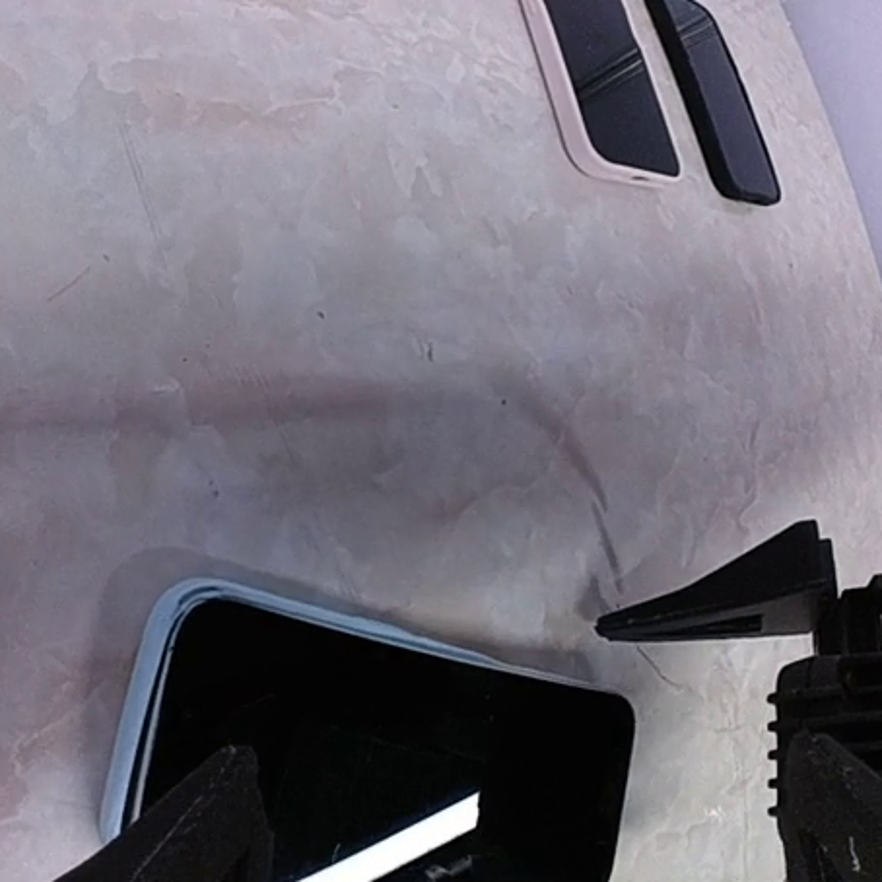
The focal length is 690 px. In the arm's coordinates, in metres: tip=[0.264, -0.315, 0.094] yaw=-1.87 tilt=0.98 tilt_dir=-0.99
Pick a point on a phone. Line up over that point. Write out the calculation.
Phone: pixel (605, 101)
Going straight down, the gripper lands at: (303, 720)
Error right in the picture ≈ 0.120 m
Error up in the picture ≈ 0.237 m
Picture right, in the arm's axes = (cos(yaw), sin(yaw)) = (cos(-1.87), sin(-1.87)) = (-0.295, -0.956)
Picture up, in the arm's axes = (-sin(yaw), cos(yaw)) = (0.956, -0.295)
Move = error right * picture right + error up * picture up = 0.120 * (-0.295, -0.956) + 0.237 * (0.956, -0.295) = (0.191, -0.185) m
New position = tip + move = (0.264, -0.315) + (0.191, -0.185) = (0.455, -0.500) m
Length of the move = sqrt(0.191^2 + (-0.185)^2) = 0.266 m
Already lined up (within 0.02 m)? 0.266 >= 0.02, so no
